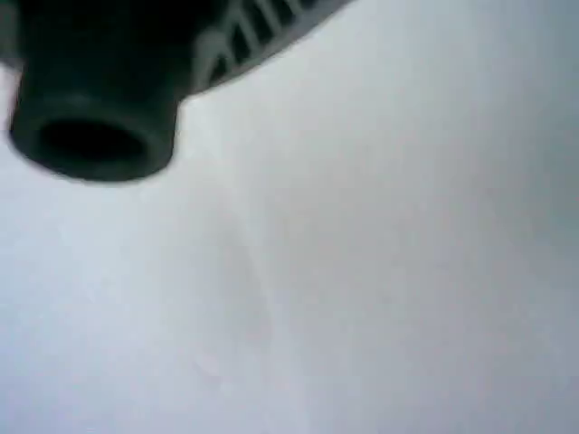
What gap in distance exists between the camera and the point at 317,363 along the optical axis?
22.3cm

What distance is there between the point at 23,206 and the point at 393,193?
203mm

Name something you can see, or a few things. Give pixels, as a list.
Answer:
- black sleeve (90,135)

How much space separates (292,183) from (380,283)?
0.07 metres

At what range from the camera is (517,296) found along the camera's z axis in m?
0.22

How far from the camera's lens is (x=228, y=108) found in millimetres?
221

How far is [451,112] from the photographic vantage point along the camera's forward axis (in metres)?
0.22

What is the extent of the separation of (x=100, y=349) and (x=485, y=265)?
21.3 centimetres

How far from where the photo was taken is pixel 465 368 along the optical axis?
22.0 centimetres

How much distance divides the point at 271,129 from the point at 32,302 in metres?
0.17

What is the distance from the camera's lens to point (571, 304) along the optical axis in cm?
21.7

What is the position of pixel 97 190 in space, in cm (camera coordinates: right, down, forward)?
(-10.2, -1.1, 22.6)

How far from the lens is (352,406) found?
8.78 inches

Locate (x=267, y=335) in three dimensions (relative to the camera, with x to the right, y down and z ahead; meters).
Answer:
(-0.009, 0.068, 0.224)

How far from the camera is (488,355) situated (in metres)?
0.22
